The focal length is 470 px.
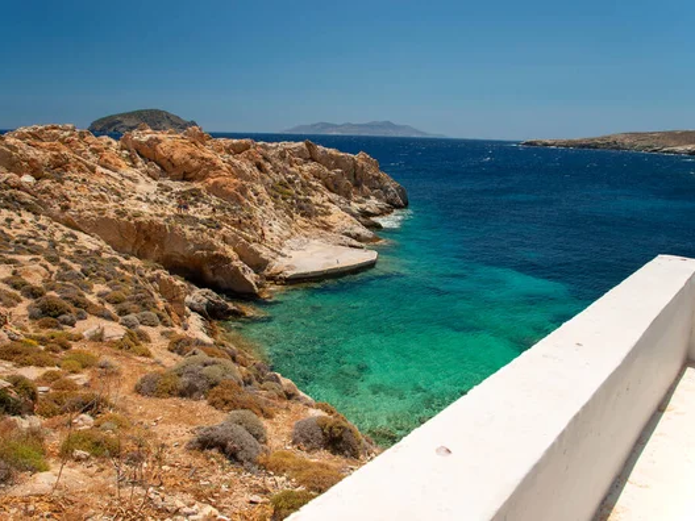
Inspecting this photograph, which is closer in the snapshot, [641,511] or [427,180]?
[641,511]

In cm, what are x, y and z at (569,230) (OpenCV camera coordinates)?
(2060, -275, 4377)

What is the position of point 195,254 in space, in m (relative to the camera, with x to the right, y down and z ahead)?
(-8.12, -0.32, 24.94)

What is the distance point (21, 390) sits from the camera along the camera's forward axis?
8.25 metres

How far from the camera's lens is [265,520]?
5.95 metres

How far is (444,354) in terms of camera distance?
767 inches

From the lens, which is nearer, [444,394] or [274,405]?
[274,405]

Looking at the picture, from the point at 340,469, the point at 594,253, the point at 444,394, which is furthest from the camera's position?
the point at 594,253

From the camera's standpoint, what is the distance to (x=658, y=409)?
3969 millimetres

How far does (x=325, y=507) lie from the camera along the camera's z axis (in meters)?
1.63

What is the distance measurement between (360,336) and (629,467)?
58.2ft

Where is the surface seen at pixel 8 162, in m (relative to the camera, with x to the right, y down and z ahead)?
(-17.67, -5.11, 24.22)

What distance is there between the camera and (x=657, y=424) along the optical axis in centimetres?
380

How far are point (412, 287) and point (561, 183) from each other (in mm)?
62866

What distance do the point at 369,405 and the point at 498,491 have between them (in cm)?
1430

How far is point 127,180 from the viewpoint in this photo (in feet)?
96.5

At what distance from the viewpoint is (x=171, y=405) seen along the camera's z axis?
31.2 ft

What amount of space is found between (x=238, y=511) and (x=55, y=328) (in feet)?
30.7

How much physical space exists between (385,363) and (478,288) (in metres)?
11.5

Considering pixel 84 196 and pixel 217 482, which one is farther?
pixel 84 196

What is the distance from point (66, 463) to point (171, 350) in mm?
7428

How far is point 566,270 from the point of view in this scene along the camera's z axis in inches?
1255

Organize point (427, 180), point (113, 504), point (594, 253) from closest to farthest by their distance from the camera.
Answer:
1. point (113, 504)
2. point (594, 253)
3. point (427, 180)
